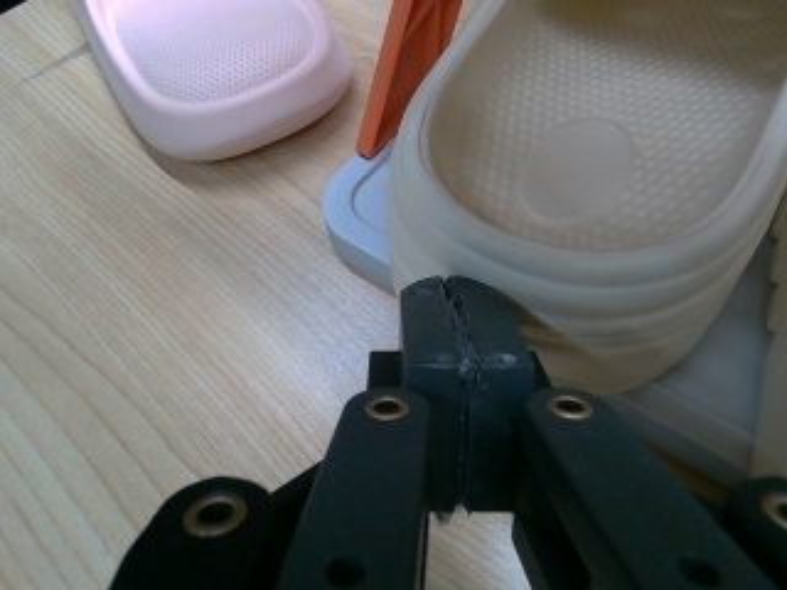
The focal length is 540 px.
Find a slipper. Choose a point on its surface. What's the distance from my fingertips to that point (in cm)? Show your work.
Where the fingertips would meet: at (444, 325), depth ≈ 11.2 cm
Slipper: at (603, 129), depth ≈ 13.1 cm
Ahead = object depth - fingertip depth = 13.1 - 11.2 = 1.9 cm
Right of the fingertips ≈ 4.1 cm
Down from the fingertips ≈ -4.7 cm
Distance = √(ahead² + right² + down²) = √(1.9² + 4.1² + (-4.7)²) = 6.5 cm
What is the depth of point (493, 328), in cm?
8.2
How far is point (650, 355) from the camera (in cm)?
11.2
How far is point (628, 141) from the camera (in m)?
0.129
